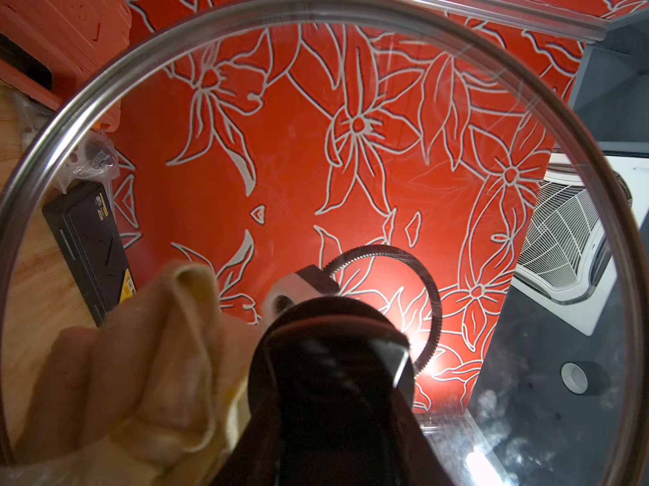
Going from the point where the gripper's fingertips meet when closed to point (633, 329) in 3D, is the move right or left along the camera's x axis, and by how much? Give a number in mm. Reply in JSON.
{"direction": "right", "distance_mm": 143}

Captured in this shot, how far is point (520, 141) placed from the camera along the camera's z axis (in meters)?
0.60

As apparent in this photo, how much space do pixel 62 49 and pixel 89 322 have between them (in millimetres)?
383

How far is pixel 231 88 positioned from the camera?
21.04 inches

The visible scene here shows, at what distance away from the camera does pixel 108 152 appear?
0.40m

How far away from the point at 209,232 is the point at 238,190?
0.11 meters

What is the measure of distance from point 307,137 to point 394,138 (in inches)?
7.42

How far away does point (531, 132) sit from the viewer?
60.0 cm

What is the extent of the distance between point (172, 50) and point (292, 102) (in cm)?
45.9

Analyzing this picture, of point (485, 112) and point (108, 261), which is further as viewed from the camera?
point (485, 112)

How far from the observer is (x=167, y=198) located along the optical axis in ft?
1.95

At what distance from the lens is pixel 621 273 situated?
12.5cm

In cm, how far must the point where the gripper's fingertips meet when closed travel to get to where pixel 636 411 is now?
14.5

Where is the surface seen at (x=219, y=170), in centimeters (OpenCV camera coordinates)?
(-22.2, -14.6, 58.2)

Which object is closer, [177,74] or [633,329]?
[633,329]

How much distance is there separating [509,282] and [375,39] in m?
0.65

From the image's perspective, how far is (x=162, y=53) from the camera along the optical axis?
0.13 m

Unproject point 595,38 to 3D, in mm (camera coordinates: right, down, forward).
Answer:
(568, -402, 536)

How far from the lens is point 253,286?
67.1 centimetres

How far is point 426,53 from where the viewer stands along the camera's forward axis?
53.4cm

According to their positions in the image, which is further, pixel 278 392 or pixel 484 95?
pixel 484 95

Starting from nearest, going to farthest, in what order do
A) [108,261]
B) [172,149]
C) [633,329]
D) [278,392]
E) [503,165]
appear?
[278,392]
[633,329]
[108,261]
[172,149]
[503,165]

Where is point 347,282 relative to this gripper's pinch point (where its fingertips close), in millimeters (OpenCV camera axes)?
(57, 43, 590)

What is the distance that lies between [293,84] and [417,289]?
53.9cm

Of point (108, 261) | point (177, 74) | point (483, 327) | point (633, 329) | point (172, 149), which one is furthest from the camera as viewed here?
point (483, 327)

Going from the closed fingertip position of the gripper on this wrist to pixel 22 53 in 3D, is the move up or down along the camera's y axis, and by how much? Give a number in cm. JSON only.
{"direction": "up", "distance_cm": 23.8}

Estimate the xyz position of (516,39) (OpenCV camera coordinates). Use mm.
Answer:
(401, -398, 542)
